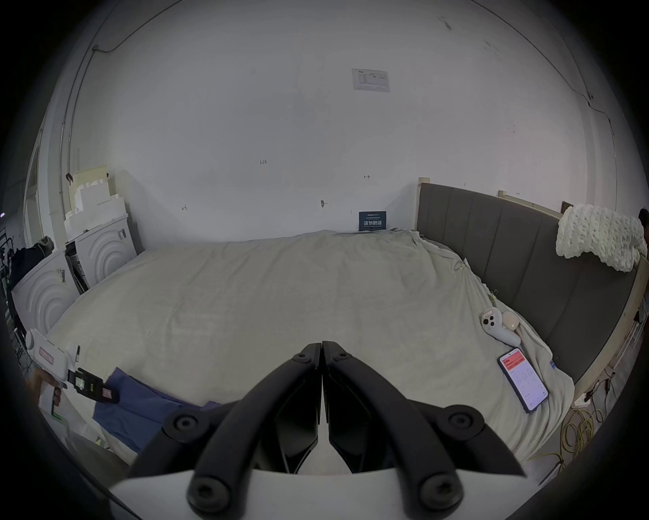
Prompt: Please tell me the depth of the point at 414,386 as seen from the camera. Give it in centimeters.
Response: 29 cm

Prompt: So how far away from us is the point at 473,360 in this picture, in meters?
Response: 0.30 m

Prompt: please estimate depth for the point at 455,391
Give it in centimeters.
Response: 26 cm

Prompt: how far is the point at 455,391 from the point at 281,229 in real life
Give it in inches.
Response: 46 in

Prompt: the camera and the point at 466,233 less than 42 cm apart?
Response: No

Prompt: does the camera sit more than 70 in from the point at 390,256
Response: No

